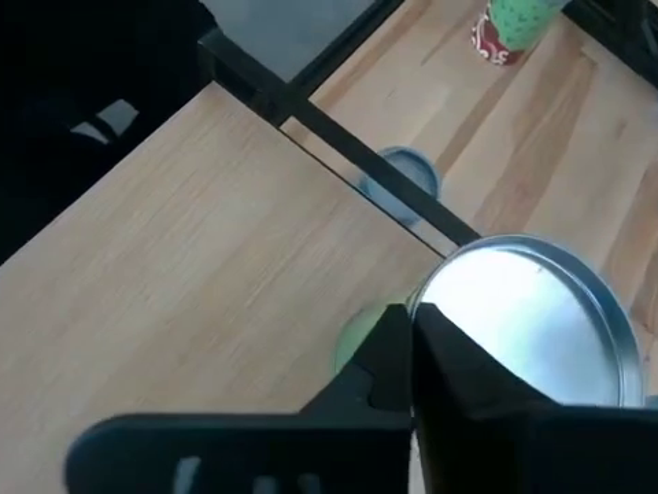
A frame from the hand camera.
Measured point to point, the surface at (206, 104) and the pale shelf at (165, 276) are 0.083 m apart.
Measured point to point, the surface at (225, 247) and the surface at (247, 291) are 0.021 m apart.
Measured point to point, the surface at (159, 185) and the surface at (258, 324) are 0.073 m apart.
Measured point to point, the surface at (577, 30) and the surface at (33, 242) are 0.564 m apart.
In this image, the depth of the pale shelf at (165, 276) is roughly 0.186 m.
